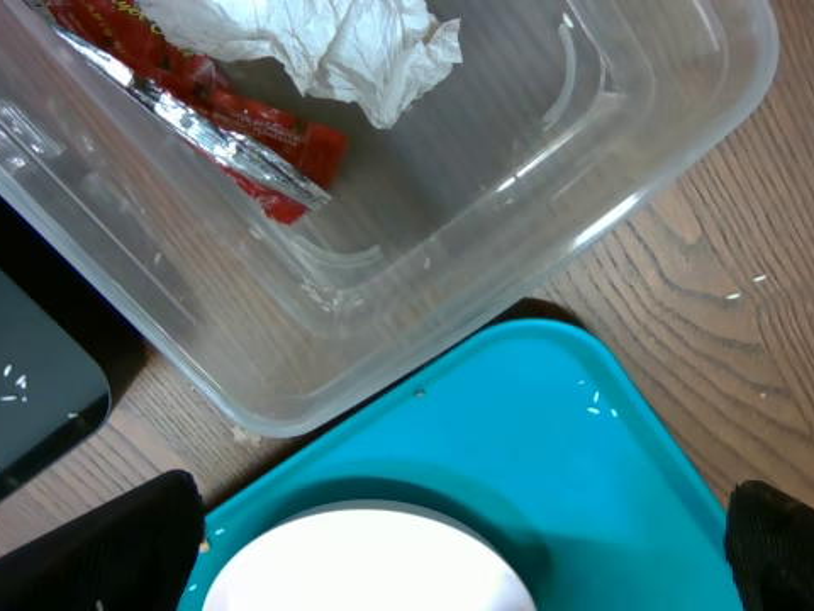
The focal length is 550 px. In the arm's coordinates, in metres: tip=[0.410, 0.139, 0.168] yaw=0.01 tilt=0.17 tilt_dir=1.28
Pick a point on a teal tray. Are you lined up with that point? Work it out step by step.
Teal tray: at (516, 440)
Going straight down, the gripper lands at: (447, 271)
Offset right in the image ≈ 0.036 m
Offset up in the image ≈ -0.090 m
Image right, in the arm's axes = (cos(yaw), sin(yaw)) = (cos(0.01), sin(0.01)) = (1.000, 0.010)
Image up, in the arm's axes = (-sin(yaw), cos(yaw)) = (-0.010, 1.000)
Move = offset right × image right + offset up × image up = 0.036 × (1.000, 0.010) + (-0.090) × (-0.010, 1.000) = (0.037, -0.090) m
Target = tip + move = (0.410, 0.139) + (0.037, -0.090) = (0.447, 0.049) m
Length of the move = √(0.037² + (-0.090)²) = 0.097 m
Lined up (within 0.02 m)? 0.097 ≥ 0.02, so no
